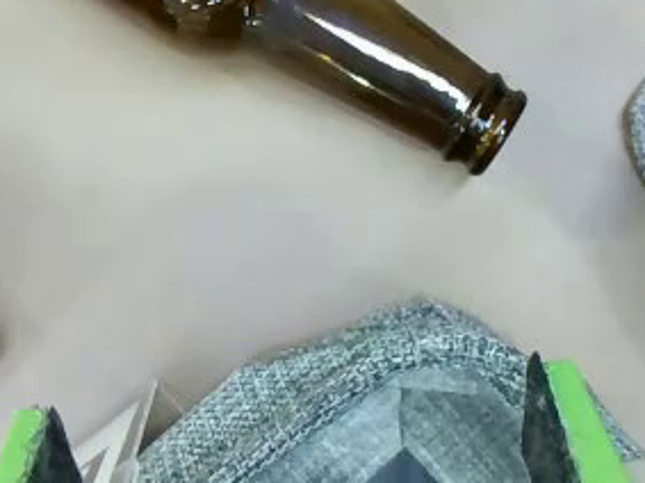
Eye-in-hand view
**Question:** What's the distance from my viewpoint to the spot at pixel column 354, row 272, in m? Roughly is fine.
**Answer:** 0.24 m

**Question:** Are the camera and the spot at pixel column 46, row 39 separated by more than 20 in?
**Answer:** no

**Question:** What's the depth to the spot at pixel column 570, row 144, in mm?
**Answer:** 239 mm

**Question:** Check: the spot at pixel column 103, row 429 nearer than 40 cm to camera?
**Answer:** yes

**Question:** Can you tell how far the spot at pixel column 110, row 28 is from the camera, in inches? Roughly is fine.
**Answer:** 10 in

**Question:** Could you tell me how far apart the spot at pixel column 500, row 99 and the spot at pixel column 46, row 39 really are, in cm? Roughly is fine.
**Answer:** 14 cm

